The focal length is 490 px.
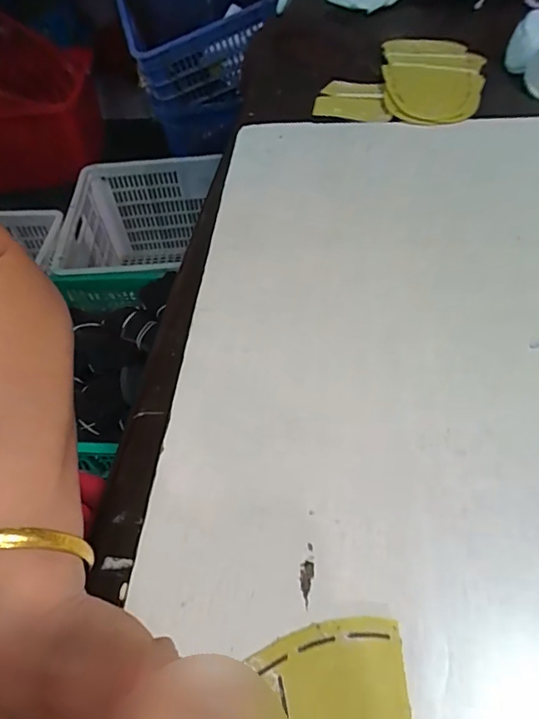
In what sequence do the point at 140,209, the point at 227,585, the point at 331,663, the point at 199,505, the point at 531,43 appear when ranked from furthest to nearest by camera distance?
the point at 140,209
the point at 531,43
the point at 199,505
the point at 227,585
the point at 331,663

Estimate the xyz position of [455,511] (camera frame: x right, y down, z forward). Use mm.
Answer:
(96, 78, 251)

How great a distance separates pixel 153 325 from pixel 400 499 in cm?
82.6

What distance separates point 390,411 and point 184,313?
2.468ft

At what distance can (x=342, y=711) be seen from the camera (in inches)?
7.87

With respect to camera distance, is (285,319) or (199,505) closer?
(199,505)

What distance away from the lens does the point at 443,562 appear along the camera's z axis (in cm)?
23.6

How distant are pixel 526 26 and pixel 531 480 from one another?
534 millimetres

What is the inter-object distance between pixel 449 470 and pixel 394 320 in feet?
0.369

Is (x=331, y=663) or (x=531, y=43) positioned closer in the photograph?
(x=331, y=663)

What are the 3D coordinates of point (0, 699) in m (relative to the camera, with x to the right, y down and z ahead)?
(-0.083, 0.105, 0.151)

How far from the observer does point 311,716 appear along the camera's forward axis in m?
0.200

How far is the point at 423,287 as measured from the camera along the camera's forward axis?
1.126 feet

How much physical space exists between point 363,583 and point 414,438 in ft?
0.280

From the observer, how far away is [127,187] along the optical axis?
4.579ft

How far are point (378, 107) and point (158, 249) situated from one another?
113.2cm

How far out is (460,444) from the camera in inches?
10.74

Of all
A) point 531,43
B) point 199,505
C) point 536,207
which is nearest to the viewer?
point 199,505

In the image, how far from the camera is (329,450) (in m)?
0.273

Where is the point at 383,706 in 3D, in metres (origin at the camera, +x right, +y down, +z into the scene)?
(0.047, 0.142, 0.200)

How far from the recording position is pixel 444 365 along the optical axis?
1.010 ft

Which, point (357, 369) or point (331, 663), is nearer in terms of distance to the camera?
point (331, 663)

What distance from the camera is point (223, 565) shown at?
0.793 ft
